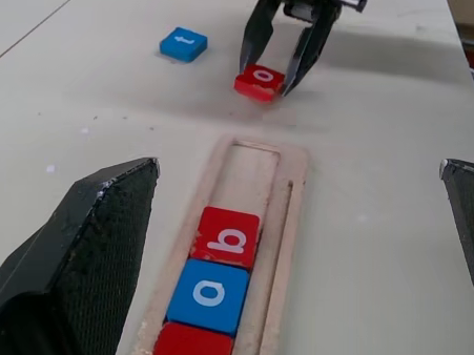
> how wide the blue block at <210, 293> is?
The physical width of the blue block at <210, 293> comes out to 3.0 cm.
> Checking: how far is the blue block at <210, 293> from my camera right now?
The range from the camera to the blue block at <210, 293> is 18.3 cm.
